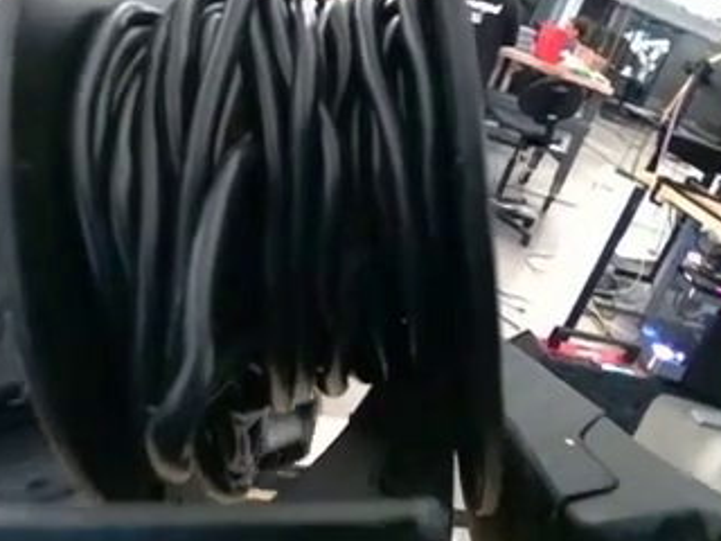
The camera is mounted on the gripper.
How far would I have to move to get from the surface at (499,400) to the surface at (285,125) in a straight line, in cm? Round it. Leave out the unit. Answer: 4
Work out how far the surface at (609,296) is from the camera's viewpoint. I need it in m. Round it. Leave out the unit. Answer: 3.74
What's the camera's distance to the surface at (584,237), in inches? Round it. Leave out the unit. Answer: 180
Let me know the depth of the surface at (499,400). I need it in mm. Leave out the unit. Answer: 74
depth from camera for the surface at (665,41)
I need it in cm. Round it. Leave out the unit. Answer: 459
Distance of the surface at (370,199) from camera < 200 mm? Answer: Yep
